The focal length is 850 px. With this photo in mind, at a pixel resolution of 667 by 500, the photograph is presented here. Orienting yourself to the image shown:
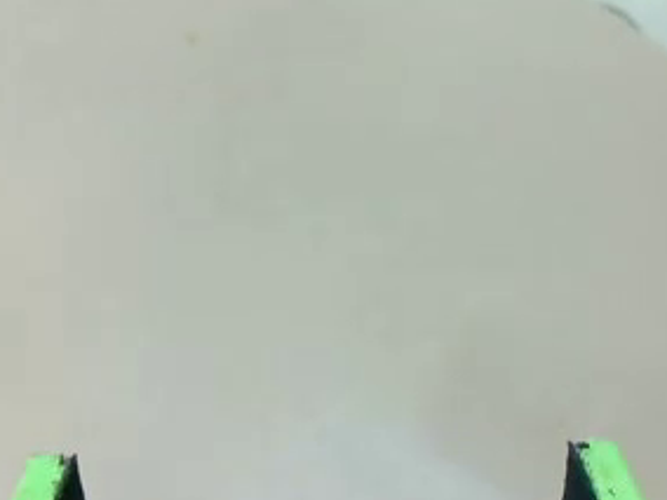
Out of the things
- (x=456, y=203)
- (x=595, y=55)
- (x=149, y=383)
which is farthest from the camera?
(x=595, y=55)

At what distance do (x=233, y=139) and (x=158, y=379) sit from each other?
0.12m

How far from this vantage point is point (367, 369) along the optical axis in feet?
1.07

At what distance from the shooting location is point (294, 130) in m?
0.38

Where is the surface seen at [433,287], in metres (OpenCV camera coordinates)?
(0.040, 0.015, 0.341)

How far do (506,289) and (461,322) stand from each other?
23 millimetres

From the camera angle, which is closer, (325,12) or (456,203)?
(456,203)

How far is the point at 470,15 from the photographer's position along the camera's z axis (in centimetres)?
40.8

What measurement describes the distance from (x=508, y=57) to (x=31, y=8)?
0.25 meters

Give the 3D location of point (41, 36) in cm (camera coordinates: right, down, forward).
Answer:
(-15.0, -11.1, 41.6)

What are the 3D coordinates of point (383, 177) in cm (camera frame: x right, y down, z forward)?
(2.2, -3.1, 36.6)

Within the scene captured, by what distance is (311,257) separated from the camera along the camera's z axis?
0.35m

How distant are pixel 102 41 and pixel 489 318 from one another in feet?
0.77

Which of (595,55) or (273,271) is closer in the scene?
(273,271)

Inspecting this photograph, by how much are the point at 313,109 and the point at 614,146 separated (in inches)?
5.38

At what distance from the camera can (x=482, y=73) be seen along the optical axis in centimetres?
39.1

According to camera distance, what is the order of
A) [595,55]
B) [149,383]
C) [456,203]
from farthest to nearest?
1. [595,55]
2. [456,203]
3. [149,383]

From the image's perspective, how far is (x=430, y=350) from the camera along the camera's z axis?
0.33 meters

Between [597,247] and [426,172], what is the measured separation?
8.0cm

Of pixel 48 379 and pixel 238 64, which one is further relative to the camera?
pixel 238 64

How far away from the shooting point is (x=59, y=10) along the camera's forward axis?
42.4cm

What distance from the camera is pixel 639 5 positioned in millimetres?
1638

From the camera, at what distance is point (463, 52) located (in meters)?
0.40
